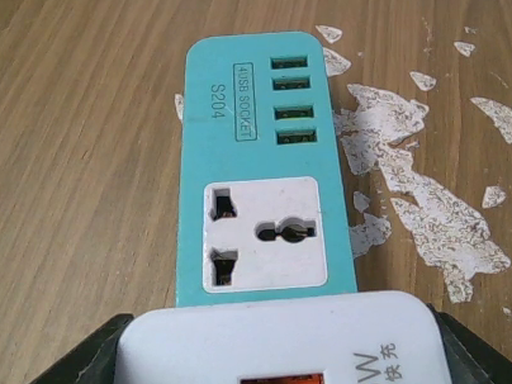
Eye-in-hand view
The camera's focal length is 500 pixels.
Q1. How far does the camera sit from the white charger located at (x=326, y=383)?
A1. 0.073 metres

Q2. Estimate the distance between the fingertips and the blue cube socket located at (x=261, y=203).
A2. 0.055 metres

Q3. How far do I shift left or right to line up with the white charger located at (x=326, y=383)?
A3. 0.006 metres to the right

